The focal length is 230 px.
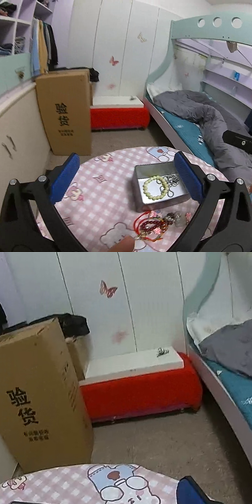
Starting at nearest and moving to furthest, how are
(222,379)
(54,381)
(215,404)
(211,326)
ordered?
(54,381) < (222,379) < (211,326) < (215,404)

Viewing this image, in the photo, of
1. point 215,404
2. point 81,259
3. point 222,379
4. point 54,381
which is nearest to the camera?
point 54,381

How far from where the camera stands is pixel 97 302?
4.955 feet

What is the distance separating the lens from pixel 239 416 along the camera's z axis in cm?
88.9

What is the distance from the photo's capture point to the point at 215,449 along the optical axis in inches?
47.93

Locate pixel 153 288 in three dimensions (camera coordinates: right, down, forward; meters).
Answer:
(0.207, -0.619, 1.487)

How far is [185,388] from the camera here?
142.4cm

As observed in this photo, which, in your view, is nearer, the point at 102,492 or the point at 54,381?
the point at 102,492

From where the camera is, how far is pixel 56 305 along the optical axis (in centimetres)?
149.4

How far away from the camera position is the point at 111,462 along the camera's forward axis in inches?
49.58

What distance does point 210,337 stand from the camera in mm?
1339

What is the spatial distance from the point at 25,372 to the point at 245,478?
1.21m

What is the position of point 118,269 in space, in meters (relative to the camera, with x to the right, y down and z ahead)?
(-0.024, -0.736, 1.416)

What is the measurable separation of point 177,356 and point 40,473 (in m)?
1.25

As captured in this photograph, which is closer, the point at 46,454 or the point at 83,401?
the point at 46,454

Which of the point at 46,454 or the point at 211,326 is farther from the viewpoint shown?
the point at 211,326

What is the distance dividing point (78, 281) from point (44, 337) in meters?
0.72

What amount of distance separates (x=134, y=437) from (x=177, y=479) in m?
0.43

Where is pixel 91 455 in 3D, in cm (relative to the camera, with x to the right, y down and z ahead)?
(-20.5, 46.9, 131.8)

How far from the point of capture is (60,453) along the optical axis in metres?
1.17

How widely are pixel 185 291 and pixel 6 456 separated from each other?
1.59 m

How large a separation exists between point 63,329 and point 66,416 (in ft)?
1.72

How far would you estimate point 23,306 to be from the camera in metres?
1.42
